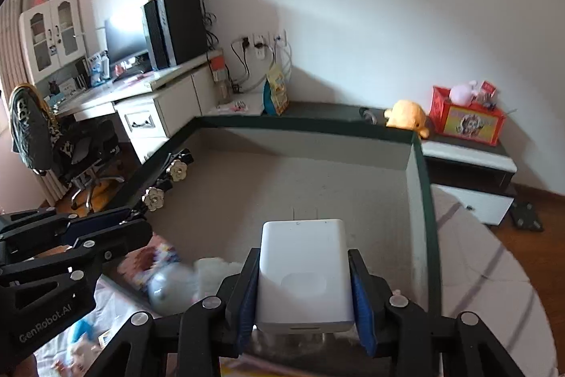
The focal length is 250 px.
Depth of the orange plush from the viewer? A rough figure will do. Answer: 868 mm
Depth of the white charger from the viewer? A rough figure will do. Answer: 97 mm
open gripper how much for the white charger? A rough figure will do. Answer: 37 mm
